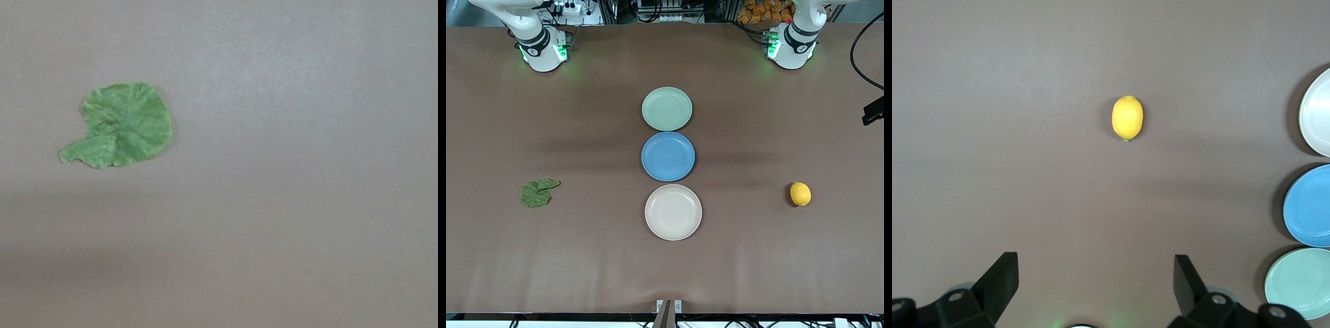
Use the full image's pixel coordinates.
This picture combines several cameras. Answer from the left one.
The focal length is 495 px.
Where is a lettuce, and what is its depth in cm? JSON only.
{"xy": [121, 126], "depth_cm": 62.4}
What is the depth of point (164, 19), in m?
0.61
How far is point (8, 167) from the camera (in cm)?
63.4
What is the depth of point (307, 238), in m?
0.64
